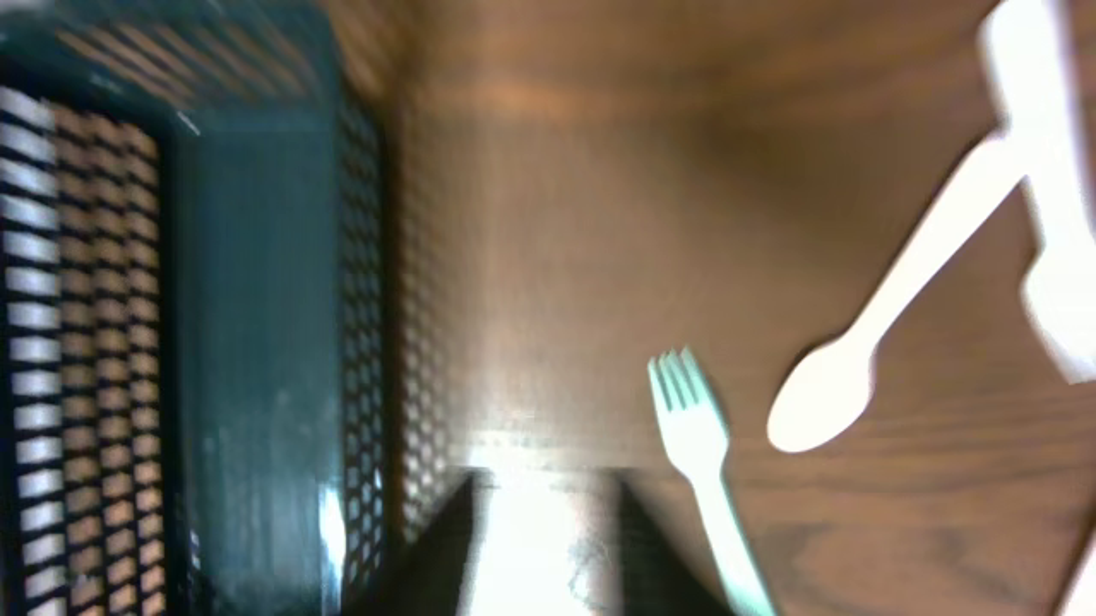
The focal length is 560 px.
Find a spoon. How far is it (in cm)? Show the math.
Position in the image: (824, 396)
Endpoints: (781, 449), (1016, 157)
Apparent span = √((1016 - 781)² + (449 - 157)²) = 375 px
Physical span ≈ 15.7 cm
Depth = focal length × physical span / apparent span = 560 × 15.7 / 375 = 23.4 cm
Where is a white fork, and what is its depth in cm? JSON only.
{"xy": [687, 409], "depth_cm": 24.7}
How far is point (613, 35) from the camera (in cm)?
24.2
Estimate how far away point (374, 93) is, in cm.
25.3
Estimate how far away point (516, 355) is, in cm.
25.3
